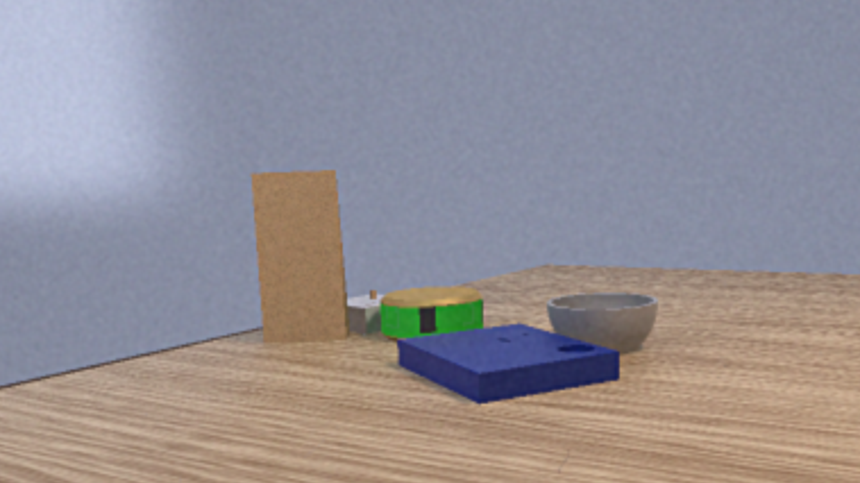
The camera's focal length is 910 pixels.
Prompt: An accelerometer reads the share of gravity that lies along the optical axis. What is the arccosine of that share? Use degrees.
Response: Approx. 85 deg

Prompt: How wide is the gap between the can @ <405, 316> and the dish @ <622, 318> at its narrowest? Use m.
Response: Approx. 0.07 metres

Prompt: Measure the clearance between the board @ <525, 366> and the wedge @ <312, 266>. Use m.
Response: Approx. 0.12 metres

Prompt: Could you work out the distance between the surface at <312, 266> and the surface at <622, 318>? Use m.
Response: Approx. 0.26 metres

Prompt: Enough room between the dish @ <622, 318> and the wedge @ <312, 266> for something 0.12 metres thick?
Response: Yes

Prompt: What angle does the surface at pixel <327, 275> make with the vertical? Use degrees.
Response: Approx. 0 deg

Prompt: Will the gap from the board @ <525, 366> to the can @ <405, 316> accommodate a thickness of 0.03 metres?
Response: Yes

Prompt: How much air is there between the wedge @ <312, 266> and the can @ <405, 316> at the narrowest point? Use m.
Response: Approx. 0.03 metres

